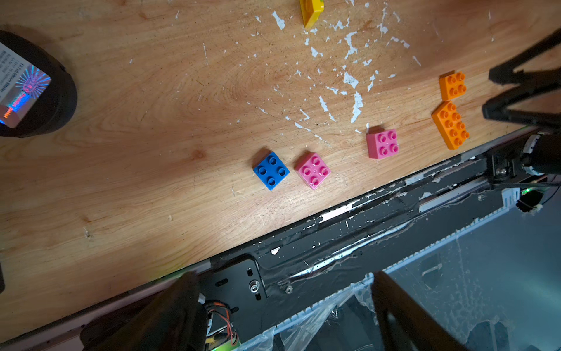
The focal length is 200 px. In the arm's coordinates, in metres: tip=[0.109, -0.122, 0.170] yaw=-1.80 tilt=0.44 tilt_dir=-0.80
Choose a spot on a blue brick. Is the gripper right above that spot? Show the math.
Blue brick: pixel (271, 170)
Spot straight below the gripper: (252, 199)
Gap right in the picture ~ 0.020 m
Gap up in the picture ~ 0.037 m
Picture right, in the arm's axes = (cos(yaw), sin(yaw)) = (cos(-1.80), sin(-1.80)) = (-0.227, -0.974)
Picture up, in the arm's axes = (-sin(yaw), cos(yaw)) = (0.974, -0.227)
Move = gap right * picture right + gap up * picture up = 0.020 * (-0.227, -0.974) + 0.037 * (0.974, -0.227) = (0.031, -0.028) m
Target = tip + move = (0.109, -0.122) + (0.031, -0.028) = (0.140, -0.150) m
Length of the move = sqrt(0.031**2 + (-0.028)**2) = 0.042 m
Lined up (within 0.02 m)? 0.042 >= 0.02, so no
